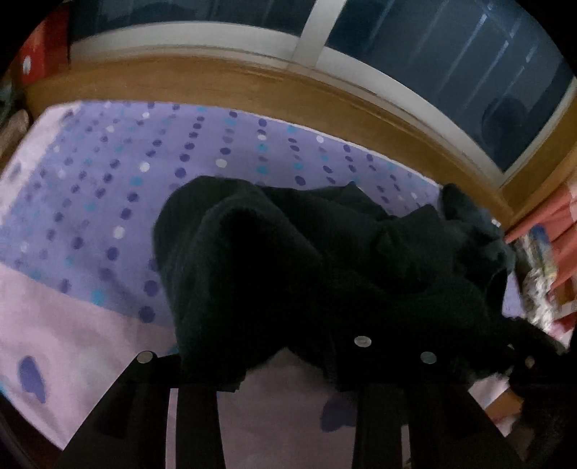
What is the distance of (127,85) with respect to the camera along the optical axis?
0.644 ft

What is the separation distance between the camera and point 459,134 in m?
0.336

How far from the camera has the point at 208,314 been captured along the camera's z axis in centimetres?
6.5

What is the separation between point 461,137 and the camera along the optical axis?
0.338 metres
